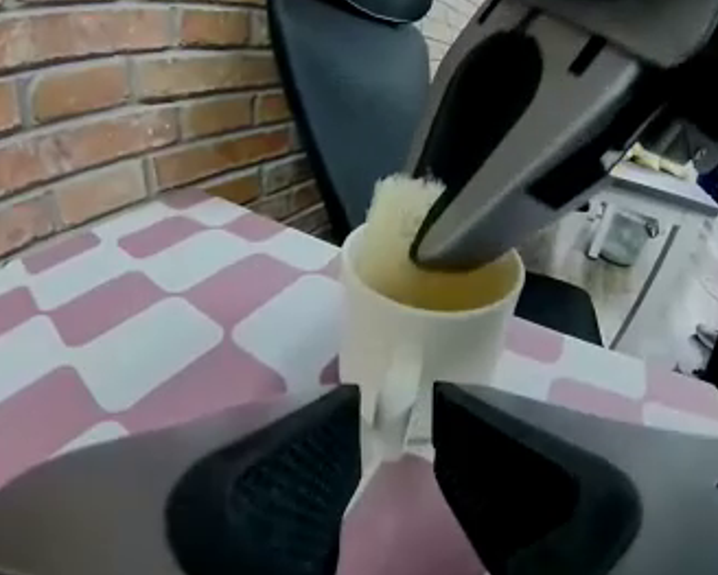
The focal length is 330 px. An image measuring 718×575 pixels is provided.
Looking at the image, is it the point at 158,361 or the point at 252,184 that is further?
the point at 252,184

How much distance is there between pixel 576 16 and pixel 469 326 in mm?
111

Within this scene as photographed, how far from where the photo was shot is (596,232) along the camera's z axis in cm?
162.4

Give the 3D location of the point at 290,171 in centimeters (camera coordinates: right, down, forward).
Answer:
(-13.0, -21.0, 58.3)

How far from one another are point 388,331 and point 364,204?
12.48 inches

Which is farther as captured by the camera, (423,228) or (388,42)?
(388,42)

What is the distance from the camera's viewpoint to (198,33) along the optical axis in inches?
13.21

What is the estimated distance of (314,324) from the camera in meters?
0.243

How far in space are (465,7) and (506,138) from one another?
49.00 inches

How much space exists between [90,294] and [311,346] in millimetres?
204

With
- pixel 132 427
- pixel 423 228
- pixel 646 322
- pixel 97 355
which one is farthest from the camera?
pixel 646 322

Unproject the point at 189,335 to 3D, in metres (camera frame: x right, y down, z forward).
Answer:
(-0.120, 0.036, 0.229)

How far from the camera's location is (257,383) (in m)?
0.201

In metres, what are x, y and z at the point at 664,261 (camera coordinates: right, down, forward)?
(0.738, -0.034, 0.617)

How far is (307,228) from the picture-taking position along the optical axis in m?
0.688

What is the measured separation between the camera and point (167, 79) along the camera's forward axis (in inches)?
13.31

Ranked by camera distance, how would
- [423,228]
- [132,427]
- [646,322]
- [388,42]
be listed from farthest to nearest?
1. [646,322]
2. [388,42]
3. [132,427]
4. [423,228]

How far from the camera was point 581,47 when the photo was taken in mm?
65

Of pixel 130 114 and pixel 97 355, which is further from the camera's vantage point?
pixel 130 114

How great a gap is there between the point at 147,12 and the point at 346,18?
0.257m

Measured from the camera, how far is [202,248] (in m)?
0.318

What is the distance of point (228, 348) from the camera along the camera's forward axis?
0.728 feet

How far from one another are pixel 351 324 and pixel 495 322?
0.060 meters
